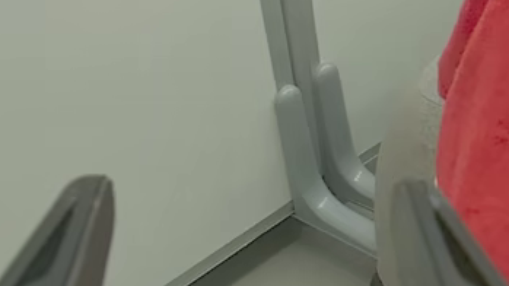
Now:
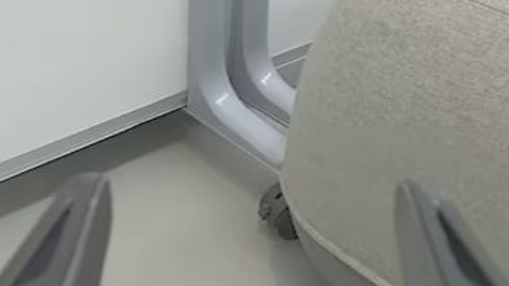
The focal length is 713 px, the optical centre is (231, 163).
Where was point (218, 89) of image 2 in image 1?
[318, 196]
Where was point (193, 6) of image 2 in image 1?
[283, 132]
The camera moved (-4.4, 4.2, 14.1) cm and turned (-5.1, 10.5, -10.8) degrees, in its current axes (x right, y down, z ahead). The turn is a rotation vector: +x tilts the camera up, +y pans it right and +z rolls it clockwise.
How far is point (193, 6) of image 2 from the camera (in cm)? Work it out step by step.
Match in image 1: (283, 132)
Lens distortion: small
With the camera's turn undone = (283, 132) rotated by (5.1, -10.5, 10.8) degrees = (164, 66)
Parallax in y = 66 - 6 = 60 px
Pixels from centre = 66 - 163 = -97 px
Depth = (focal length × move down - pixels from centre × move ahead) / parallax = (713 × 4.2 - (-97) × 14.1) / 60 = (2994.6 - (-1367.7)) / 60 = 4362.3 / 60 = 72.7 cm
